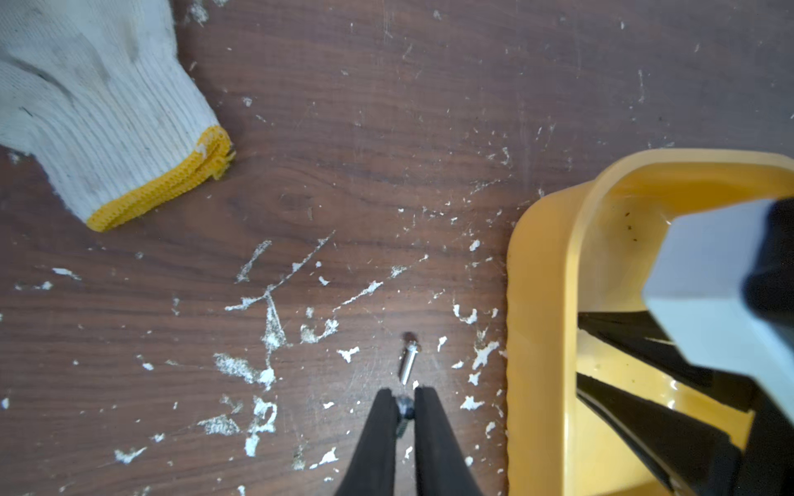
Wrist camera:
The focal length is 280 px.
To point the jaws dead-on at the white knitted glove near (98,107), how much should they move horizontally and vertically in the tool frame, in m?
The sideways and vertical offset from the gripper's axis to the white knitted glove near (98,107) is 0.135 meters left and 0.083 meters up.
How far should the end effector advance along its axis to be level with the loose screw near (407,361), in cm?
Close to 5.6 centimeters.
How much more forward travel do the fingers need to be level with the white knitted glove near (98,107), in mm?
Roughly 75 millimeters ahead of the tips.
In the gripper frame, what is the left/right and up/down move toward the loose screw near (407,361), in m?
Aligning the claw with the loose screw near (407,361) in the gripper frame takes 0.005 meters right and 0.044 meters down.
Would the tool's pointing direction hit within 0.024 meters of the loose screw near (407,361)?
No.
